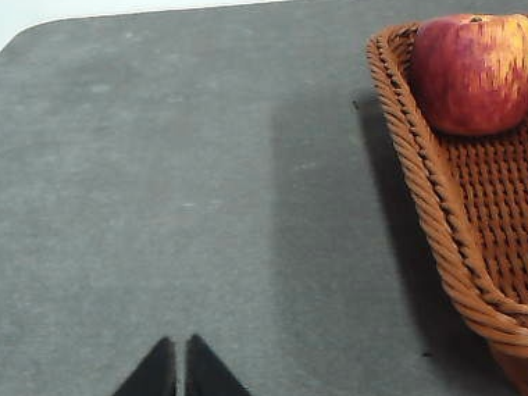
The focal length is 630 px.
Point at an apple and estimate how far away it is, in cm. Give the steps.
Position in the image: (474, 63)
Endpoints: (475, 14), (475, 135)
Apparent span = 135 - 14 = 121 px
True span: about 6.7 cm
Distance from the camera = focal length * true span / apparent span = 630 * 6.7 / 121 = 34.9 cm
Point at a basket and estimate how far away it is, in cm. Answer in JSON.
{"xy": [512, 203], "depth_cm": 32.4}
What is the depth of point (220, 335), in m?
0.285
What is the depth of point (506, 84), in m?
0.344
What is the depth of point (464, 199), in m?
0.331
